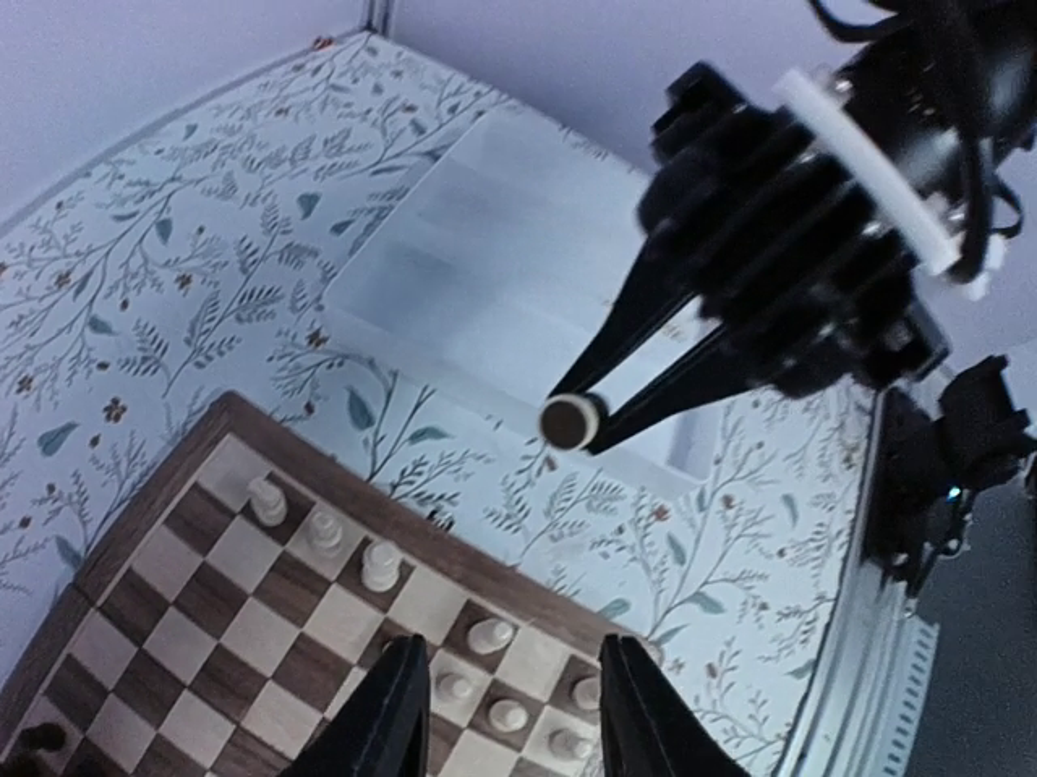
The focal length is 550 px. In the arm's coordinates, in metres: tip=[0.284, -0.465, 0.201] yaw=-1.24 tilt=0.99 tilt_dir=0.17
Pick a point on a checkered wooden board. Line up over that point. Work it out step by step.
Checkered wooden board: pixel (229, 640)
Going straight down, the gripper lands at: (430, 666)
Error right in the image ≈ -0.099 m
Error up in the image ≈ 0.001 m
Image right, in the arm's axes = (cos(yaw), sin(yaw)) = (cos(-1.24), sin(-1.24)) = (0.325, -0.946)
Image up, in the arm's axes = (-sin(yaw), cos(yaw)) = (0.946, 0.325)
Move = error right × image right + error up × image up = -0.099 × (0.325, -0.946) + 0.001 × (0.946, 0.325) = (-0.031, 0.094) m
New position = tip + move = (0.284, -0.465) + (-0.031, 0.094) = (0.253, -0.371) m
Length of the move = √((-0.031)² + 0.094²) = 0.099 m
Lined up already (within 0.02 m)? 0.099 ≥ 0.02, so no
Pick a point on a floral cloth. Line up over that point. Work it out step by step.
Floral cloth: pixel (164, 282)
Going straight down, the gripper lands at: (430, 666)
Error right in the image ≈ -0.209 m
Error up in the image ≈ 0.227 m
Image right, in the arm's axes = (cos(yaw), sin(yaw)) = (cos(-1.24), sin(-1.24)) = (0.325, -0.946)
Image up, in the arm's axes = (-sin(yaw), cos(yaw)) = (0.946, 0.325)
Move = error right × image right + error up × image up = -0.209 × (0.325, -0.946) + 0.227 × (0.946, 0.325) = (0.147, 0.271) m
New position = tip + move = (0.284, -0.465) + (0.147, 0.271) = (0.431, -0.194) m
Length of the move = √(0.147² + 0.271²) = 0.308 m
Lined up already (within 0.02 m)? 0.308 ≥ 0.02, so no
